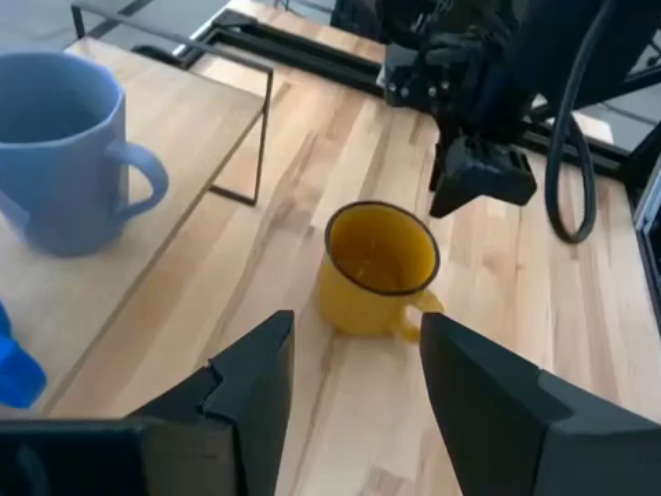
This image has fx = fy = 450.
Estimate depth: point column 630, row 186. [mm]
826

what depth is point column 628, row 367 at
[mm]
560

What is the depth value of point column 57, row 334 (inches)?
10.2

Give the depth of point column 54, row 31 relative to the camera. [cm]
221.5

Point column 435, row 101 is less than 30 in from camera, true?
Yes

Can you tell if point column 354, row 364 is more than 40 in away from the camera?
No

